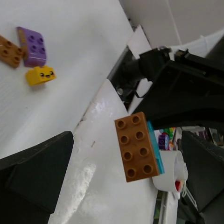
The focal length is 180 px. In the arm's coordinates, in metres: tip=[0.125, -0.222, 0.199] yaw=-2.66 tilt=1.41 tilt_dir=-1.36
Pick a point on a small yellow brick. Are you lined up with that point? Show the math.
Small yellow brick: at (40, 75)
Spot straight below the gripper: (6, 154)
Gap right in the image ≈ 0.007 m
Gap up in the image ≈ 0.119 m
Image right, in the arm's axes = (cos(yaw), sin(yaw)) = (cos(-2.66), sin(-2.66)) = (-0.886, -0.463)
Image up, in the arm's axes = (-sin(yaw), cos(yaw)) = (0.463, -0.886)
Move = gap right × image right + gap up × image up = 0.007 × (-0.886, -0.463) + 0.119 × (0.463, -0.886) = (0.049, -0.109) m
Goal = tip + move = (0.125, -0.222) + (0.049, -0.109) = (0.174, -0.331) m
Length of the move = √(0.049² + (-0.109)²) = 0.120 m
Lined up (within 0.02 m)? 0.120 ≥ 0.02, so no
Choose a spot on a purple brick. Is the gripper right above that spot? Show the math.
Purple brick: at (32, 46)
Spot straight below the gripper: (6, 154)
Gap right in the image ≈ -0.011 m, ignoring height (the point only appears right of the landing spot because of the viewpoint)
Gap up in the image ≈ 0.166 m
Image right, in the arm's axes = (cos(yaw), sin(yaw)) = (cos(-2.66), sin(-2.66)) = (-0.886, -0.463)
Image up, in the arm's axes = (-sin(yaw), cos(yaw)) = (0.463, -0.886)
Move = gap right × image right + gap up × image up = -0.011 × (-0.886, -0.463) + 0.166 × (0.463, -0.886) = (0.087, -0.142) m
Goal = tip + move = (0.125, -0.222) + (0.087, -0.142) = (0.212, -0.364) m
Length of the move = √(0.087² + (-0.142)²) = 0.167 m
Lined up (within 0.02 m)? 0.167 ≥ 0.02, so no
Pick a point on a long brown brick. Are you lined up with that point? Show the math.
Long brown brick: at (1, 44)
Spot straight below the gripper: (6, 154)
Gap right in the image ≈ -0.047 m
Gap up in the image ≈ 0.147 m
Image right, in the arm's axes = (cos(yaw), sin(yaw)) = (cos(-2.66), sin(-2.66)) = (-0.886, -0.463)
Image up, in the arm's axes = (-sin(yaw), cos(yaw)) = (0.463, -0.886)
Move = gap right × image right + gap up × image up = -0.047 × (-0.886, -0.463) + 0.147 × (0.463, -0.886) = (0.110, -0.108) m
Goal = tip + move = (0.125, -0.222) + (0.110, -0.108) = (0.235, -0.330) m
Length of the move = √(0.110² + (-0.108)²) = 0.154 m
Lined up (within 0.02 m)? 0.154 ≥ 0.02, so no
